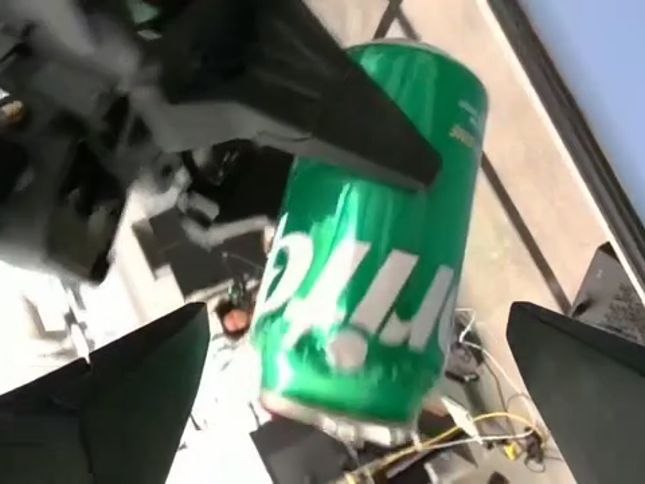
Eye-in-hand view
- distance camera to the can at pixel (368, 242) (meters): 0.114
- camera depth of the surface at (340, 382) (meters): 0.112
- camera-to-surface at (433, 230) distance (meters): 0.117
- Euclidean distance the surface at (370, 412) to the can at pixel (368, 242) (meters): 0.044
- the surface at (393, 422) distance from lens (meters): 0.112
